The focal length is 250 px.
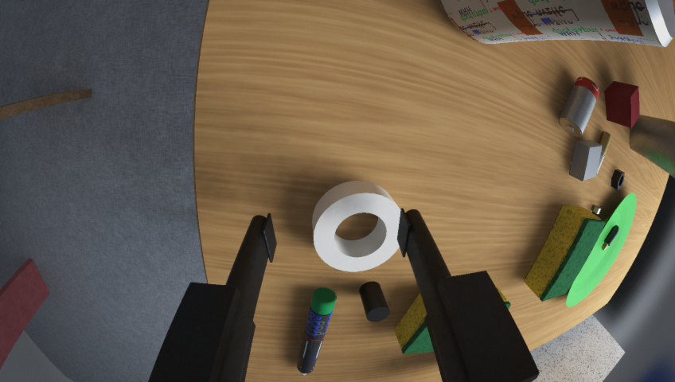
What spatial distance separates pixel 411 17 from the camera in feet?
0.386

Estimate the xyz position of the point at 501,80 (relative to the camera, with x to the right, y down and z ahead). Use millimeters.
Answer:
(115, -77, 138)

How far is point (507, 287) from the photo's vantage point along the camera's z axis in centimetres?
23.3

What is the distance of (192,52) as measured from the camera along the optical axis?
628 mm

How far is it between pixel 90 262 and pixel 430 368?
1.591 meters

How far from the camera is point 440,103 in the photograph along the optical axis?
14.1cm

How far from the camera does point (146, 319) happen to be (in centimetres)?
105.4

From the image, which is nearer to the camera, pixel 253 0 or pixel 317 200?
pixel 253 0

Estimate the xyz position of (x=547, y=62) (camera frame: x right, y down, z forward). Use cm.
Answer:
(16.9, -10.4, 13.4)

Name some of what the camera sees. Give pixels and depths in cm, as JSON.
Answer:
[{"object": "cap", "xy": [373, 302], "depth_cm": 17.0}, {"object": "battery", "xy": [579, 107], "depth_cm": 13.2}, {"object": "marker", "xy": [315, 328], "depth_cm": 18.1}, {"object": "sponge", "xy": [563, 251], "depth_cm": 18.4}, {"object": "block", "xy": [585, 159], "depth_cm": 15.7}, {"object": "cube", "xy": [609, 108], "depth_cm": 15.3}]

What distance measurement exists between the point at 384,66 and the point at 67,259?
6.030 feet

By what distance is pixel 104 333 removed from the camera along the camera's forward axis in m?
1.102

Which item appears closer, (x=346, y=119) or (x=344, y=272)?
(x=346, y=119)

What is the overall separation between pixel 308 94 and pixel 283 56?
25mm

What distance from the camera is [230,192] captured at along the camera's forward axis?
0.146 m

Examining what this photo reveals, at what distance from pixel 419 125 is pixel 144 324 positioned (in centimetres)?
176.0

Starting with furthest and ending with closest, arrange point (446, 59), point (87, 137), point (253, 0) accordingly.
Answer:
point (87, 137) > point (446, 59) > point (253, 0)

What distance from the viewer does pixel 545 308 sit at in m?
0.294
